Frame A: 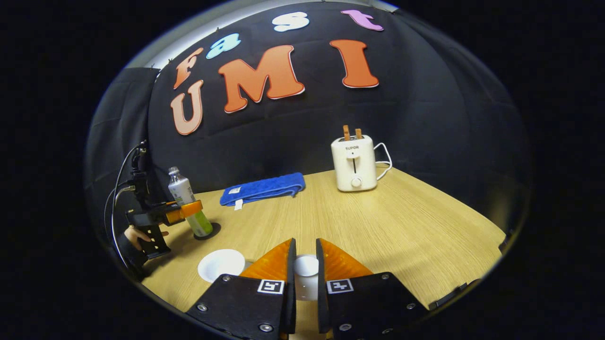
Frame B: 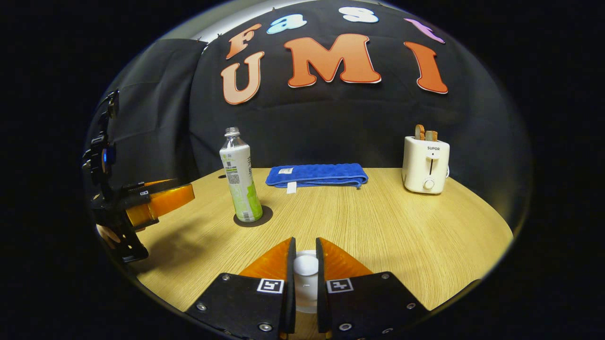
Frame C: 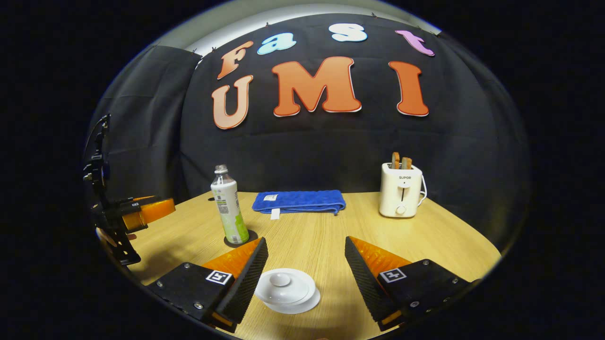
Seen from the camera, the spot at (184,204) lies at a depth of 59.4cm.
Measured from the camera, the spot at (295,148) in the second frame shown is 66.6cm away.
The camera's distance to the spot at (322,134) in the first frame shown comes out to 60.4cm.
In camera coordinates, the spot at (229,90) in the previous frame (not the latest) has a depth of 60.7cm.
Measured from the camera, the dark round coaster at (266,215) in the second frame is 32.6cm away.
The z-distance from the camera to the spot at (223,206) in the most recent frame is 28.0cm.
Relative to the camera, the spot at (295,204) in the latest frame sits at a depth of 54.0cm.
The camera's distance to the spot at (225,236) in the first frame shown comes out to 31.6cm.
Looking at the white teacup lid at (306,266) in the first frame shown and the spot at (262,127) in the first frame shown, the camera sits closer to the white teacup lid at (306,266) in the first frame shown.
